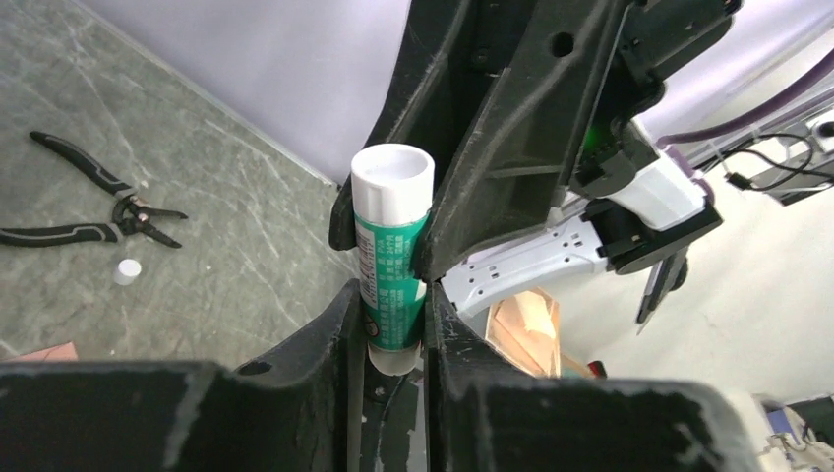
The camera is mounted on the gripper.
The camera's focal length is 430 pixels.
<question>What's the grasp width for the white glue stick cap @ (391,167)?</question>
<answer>0.018 metres</answer>
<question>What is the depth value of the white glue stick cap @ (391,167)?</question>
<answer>0.097 metres</answer>
